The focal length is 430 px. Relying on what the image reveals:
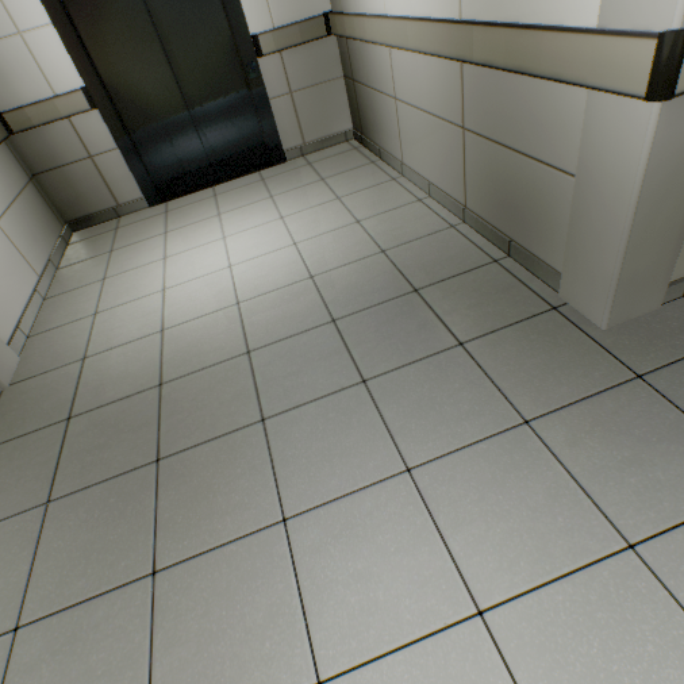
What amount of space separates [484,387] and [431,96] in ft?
6.30

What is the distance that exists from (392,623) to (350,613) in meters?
0.13

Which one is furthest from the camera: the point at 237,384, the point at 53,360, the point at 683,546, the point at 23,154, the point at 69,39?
the point at 23,154

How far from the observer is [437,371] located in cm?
200

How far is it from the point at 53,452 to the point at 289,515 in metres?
1.33

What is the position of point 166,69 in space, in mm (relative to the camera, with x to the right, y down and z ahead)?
(-1601, -2486, 3791)

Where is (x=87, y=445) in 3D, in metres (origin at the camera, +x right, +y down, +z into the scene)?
(-1.25, 0.50, 2.11)

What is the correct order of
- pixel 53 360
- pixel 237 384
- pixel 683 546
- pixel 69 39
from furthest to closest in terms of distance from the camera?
1. pixel 69 39
2. pixel 53 360
3. pixel 237 384
4. pixel 683 546

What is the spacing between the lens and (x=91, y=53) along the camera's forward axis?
3557 millimetres

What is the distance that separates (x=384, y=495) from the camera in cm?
163

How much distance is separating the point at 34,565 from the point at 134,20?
13.4 ft

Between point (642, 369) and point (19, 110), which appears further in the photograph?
point (19, 110)

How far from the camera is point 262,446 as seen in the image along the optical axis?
1.89 meters

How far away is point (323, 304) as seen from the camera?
2543 mm

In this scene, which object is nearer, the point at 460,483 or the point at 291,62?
the point at 460,483

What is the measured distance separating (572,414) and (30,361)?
10.1ft

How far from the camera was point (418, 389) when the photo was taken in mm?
1947

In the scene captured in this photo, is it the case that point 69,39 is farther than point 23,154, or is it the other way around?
point 23,154

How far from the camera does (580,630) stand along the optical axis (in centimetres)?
124

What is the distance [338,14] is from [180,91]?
1.60 m

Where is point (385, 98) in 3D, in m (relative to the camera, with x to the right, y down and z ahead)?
(0.35, -1.95, 3.38)

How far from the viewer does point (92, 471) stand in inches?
78.2

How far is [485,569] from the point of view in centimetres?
139
